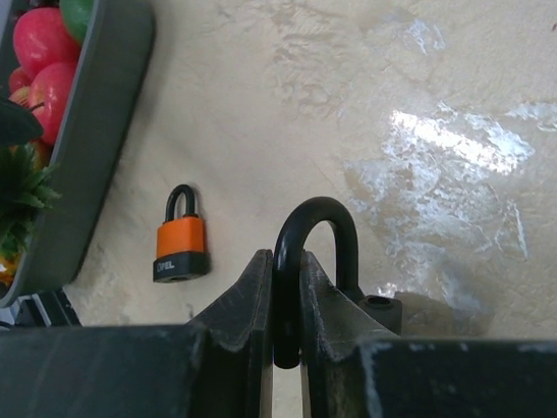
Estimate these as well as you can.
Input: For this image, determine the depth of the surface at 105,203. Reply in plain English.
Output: The distance between the lens and the surface at 105,203 is 40.1 cm.
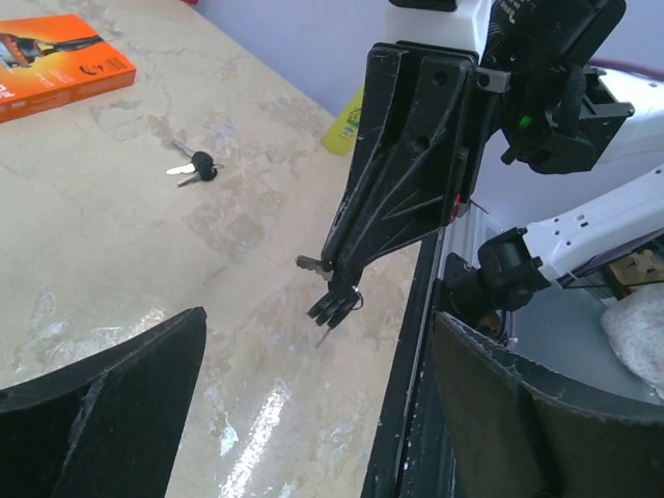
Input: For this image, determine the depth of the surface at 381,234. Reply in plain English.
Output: The distance between the lens and the surface at 381,234 is 21.4 cm.
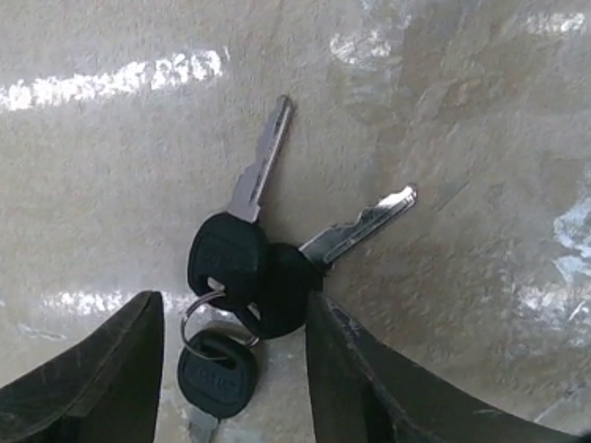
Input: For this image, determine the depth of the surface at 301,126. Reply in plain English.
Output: The distance between the lens and the surface at 301,126 is 15.0 cm.
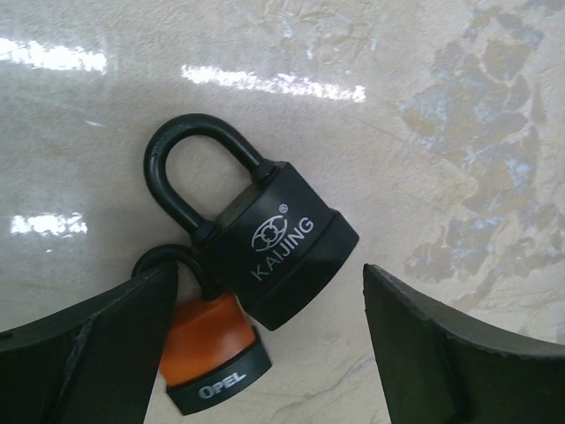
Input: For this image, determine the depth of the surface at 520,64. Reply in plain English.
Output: The distance between the lens and the surface at 520,64 is 17.9 cm.
